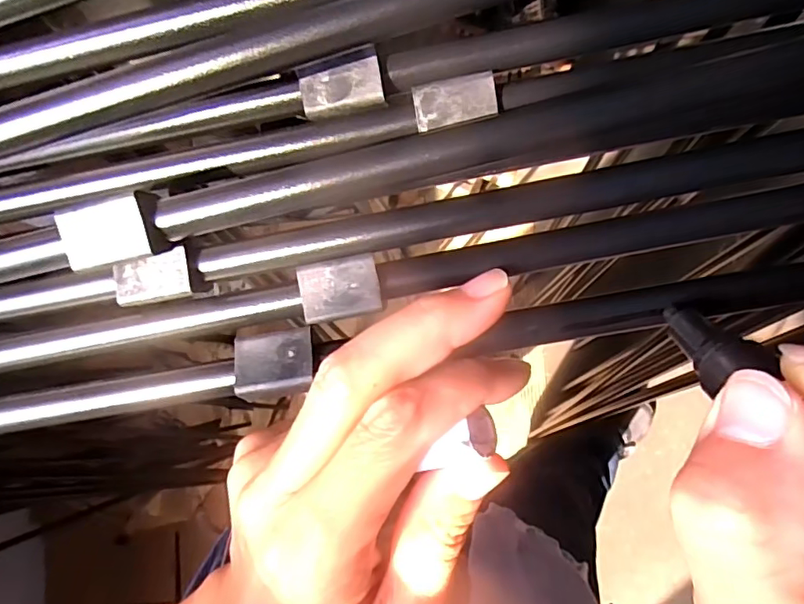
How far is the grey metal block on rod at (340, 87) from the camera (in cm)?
13.7
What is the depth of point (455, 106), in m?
0.135
